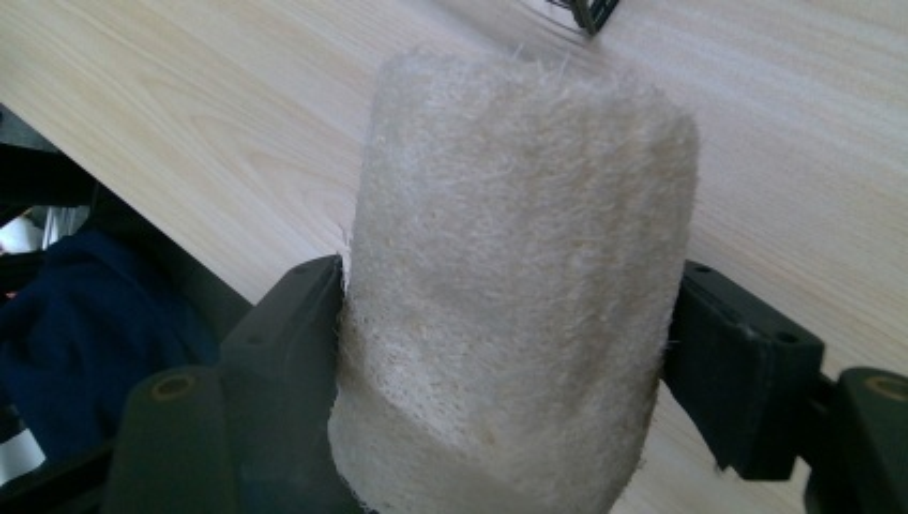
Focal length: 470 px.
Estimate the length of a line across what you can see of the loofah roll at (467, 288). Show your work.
Physical size ≈ 5.4 cm
Edge pixels: (350, 269), (668, 323)
Size in pixels = √((668 - 350)² + (323 - 269)²) = 323 px
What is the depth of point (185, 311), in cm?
33.5
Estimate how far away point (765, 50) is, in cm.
15.4
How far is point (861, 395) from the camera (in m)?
0.06
